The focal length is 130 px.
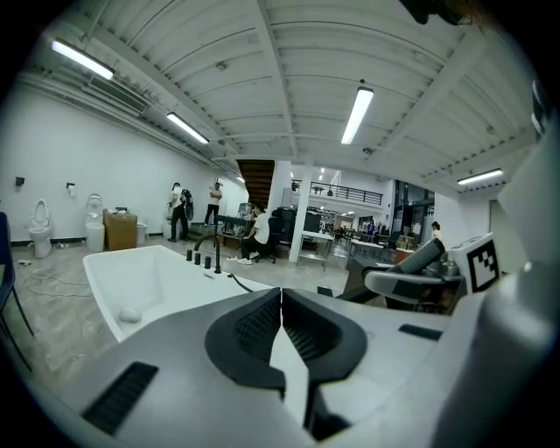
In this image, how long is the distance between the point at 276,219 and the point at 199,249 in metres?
2.05

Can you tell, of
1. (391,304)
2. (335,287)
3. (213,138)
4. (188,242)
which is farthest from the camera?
(188,242)

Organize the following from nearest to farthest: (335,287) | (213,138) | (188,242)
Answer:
1. (335,287)
2. (213,138)
3. (188,242)

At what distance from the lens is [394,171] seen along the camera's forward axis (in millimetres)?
2823

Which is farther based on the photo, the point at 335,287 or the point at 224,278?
the point at 335,287

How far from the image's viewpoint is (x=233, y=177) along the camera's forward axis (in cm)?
532.5

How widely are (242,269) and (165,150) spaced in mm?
3819

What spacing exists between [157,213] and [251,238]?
2888 mm

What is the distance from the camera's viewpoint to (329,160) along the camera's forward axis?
10.465 ft

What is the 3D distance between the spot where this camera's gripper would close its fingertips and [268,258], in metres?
3.20

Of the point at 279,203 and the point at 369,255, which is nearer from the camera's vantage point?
the point at 369,255

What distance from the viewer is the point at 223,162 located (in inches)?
168.63

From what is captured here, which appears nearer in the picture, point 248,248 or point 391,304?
point 391,304

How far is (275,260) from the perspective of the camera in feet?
9.79

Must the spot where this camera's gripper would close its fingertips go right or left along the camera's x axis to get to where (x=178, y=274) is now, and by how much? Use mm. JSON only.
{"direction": "left", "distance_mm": 849}

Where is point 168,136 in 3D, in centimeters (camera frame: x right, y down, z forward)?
(-281.5, -221.7, 239.6)

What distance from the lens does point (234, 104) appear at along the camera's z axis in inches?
73.01

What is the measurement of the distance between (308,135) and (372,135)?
4.249 ft

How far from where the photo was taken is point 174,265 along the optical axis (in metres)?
0.92

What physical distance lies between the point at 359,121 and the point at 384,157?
1.85 meters

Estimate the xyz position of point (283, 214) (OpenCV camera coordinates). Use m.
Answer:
(0.124, -0.247, 3.521)

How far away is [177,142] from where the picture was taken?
2644 mm

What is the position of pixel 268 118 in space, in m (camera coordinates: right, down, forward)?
(-0.221, -2.107, 2.221)

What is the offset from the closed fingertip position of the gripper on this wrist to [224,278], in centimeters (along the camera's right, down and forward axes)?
(-38.2, 32.1, 71.7)

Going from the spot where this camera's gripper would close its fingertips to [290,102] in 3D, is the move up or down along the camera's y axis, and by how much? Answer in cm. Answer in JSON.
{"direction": "up", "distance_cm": 204.3}

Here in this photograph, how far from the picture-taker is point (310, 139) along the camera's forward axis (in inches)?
107.30

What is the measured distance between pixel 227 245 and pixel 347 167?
12.964 ft
